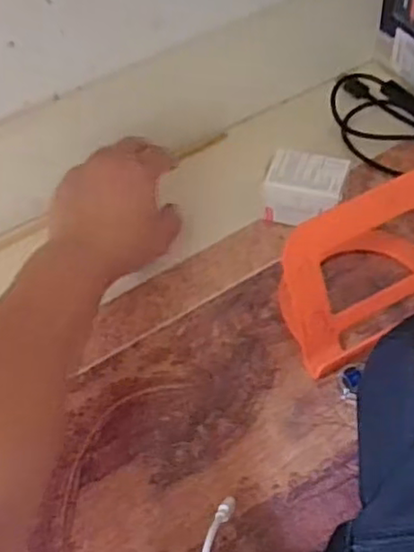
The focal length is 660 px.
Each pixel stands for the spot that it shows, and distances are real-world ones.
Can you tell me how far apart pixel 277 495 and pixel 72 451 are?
0.467 ft

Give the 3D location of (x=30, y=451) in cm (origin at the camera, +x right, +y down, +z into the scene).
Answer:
(-8.7, 8.8, 32.2)

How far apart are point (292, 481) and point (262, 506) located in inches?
0.99

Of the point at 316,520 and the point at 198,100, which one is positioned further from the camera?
the point at 198,100

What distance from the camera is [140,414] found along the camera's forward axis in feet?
1.477

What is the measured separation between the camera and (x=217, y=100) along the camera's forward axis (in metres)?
0.601

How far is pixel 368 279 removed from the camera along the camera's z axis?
50.0 cm

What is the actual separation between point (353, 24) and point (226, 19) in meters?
0.141

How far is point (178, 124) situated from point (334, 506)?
35.5 centimetres

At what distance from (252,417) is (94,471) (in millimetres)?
111

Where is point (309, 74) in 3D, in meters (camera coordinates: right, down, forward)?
(0.098, -0.182, 0.639)

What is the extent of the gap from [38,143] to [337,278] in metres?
0.262

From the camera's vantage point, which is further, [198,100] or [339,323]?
[198,100]

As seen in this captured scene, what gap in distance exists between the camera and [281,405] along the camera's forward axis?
445 mm

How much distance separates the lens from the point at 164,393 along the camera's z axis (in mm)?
458

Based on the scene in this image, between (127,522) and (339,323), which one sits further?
(339,323)

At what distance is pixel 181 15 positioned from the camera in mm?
541

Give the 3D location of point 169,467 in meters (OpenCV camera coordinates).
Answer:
(-0.024, 0.128, 0.423)

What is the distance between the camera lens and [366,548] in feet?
1.052

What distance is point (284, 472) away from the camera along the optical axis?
412 mm

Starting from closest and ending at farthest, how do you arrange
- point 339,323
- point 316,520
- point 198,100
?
point 316,520 < point 339,323 < point 198,100

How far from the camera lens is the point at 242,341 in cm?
47.8

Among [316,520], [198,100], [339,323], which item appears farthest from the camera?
[198,100]
